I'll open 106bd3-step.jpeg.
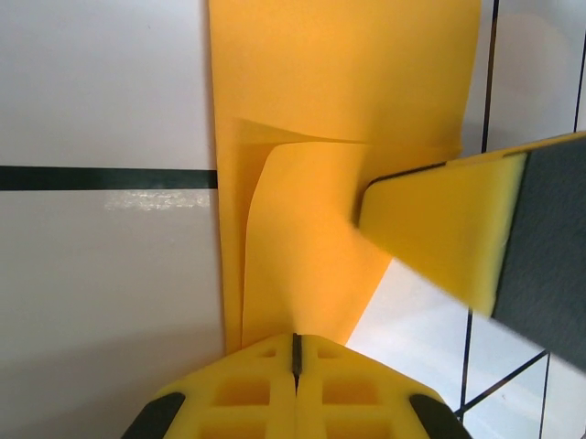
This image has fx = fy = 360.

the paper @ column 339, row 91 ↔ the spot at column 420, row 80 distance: 37 mm.
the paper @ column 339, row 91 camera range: 97 mm.
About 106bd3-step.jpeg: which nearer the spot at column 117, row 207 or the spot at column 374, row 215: The spot at column 117, row 207.
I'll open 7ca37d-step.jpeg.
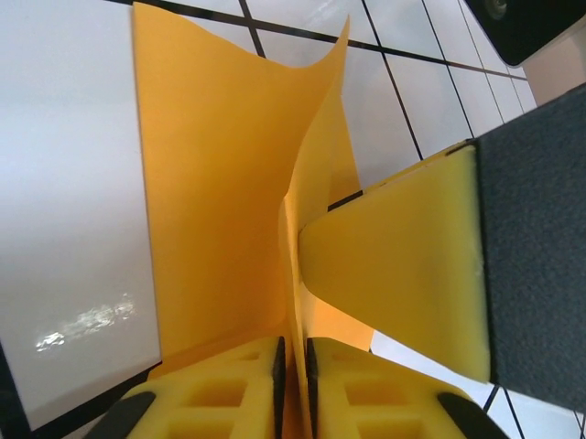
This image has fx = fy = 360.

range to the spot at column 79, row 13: 93 mm.
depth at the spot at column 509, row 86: 402 mm.
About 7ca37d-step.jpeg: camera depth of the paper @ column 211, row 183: 108 mm.
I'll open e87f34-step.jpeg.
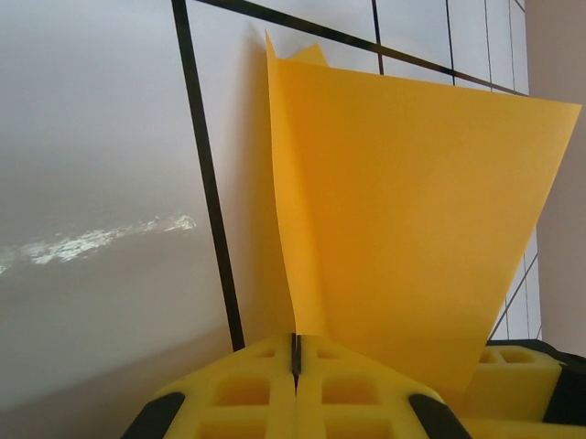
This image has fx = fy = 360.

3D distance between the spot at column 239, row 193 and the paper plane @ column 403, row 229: 48 mm.
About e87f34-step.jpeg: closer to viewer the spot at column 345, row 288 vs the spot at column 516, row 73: The spot at column 345, row 288.
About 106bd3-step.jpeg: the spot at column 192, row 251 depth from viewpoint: 78 mm.
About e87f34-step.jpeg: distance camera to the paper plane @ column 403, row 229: 104 mm.
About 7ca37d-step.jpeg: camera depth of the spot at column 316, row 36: 165 mm.
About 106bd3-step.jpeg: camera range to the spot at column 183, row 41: 71 mm.
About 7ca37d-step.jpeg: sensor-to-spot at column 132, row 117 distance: 96 mm.
